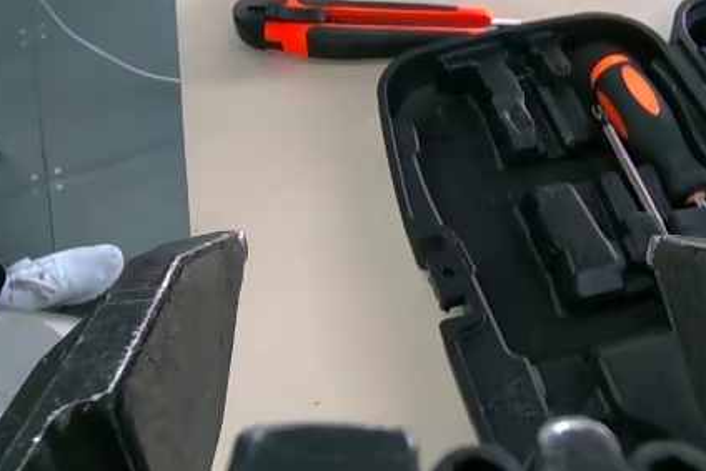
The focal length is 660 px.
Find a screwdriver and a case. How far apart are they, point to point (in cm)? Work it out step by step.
Screwdriver: at (608, 79), depth ≈ 30.0 cm
Case: at (527, 228), depth ≈ 27.5 cm
Gap across the image ≈ 8.0 cm
Depth gap = 30.0 − 27.5 = 2.5 cm
Straight-line distance = √(gap across the image² + depth gap²) = √(8.0² + 2.5²) = 8.4 cm
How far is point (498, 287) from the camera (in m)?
0.262
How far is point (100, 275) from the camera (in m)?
1.255
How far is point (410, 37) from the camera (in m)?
0.346
